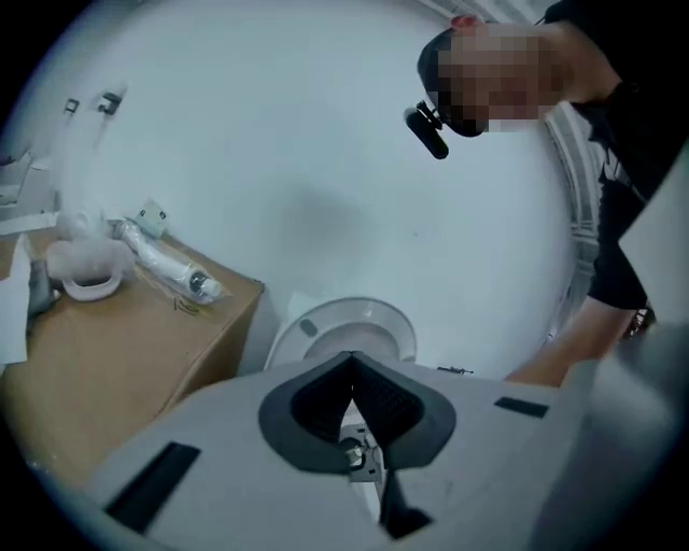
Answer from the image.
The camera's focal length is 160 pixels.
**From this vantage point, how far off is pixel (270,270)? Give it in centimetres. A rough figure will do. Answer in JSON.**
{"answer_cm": 49}

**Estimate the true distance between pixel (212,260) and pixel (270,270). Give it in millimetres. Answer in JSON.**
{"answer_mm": 198}

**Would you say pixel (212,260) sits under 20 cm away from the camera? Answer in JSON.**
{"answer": false}

